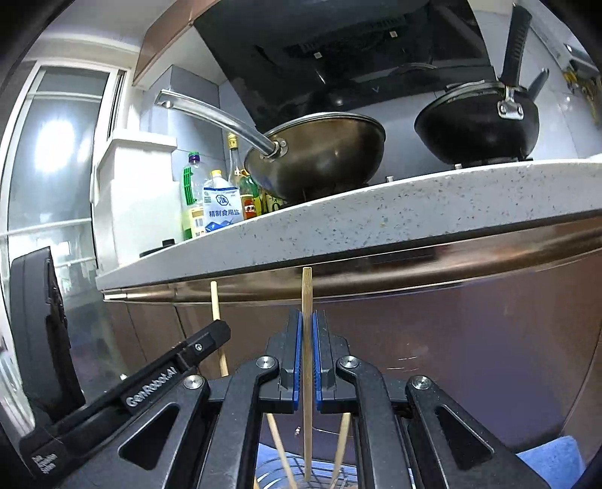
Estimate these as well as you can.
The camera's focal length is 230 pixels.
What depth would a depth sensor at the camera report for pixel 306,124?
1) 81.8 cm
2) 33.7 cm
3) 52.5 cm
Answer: 2
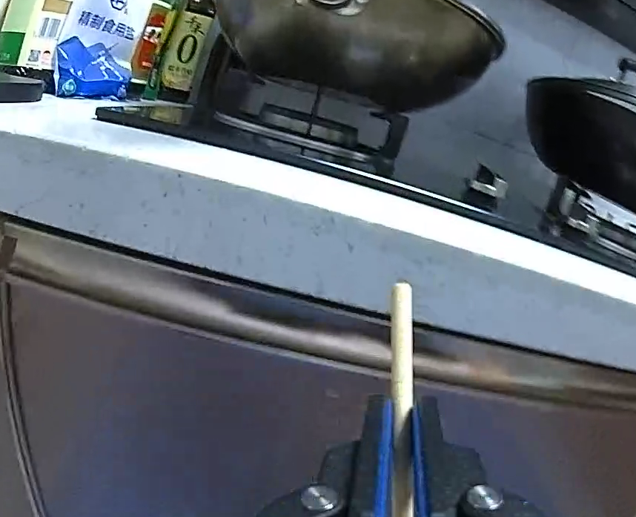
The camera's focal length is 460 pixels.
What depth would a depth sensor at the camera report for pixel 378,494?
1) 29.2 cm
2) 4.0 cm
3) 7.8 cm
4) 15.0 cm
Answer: 3
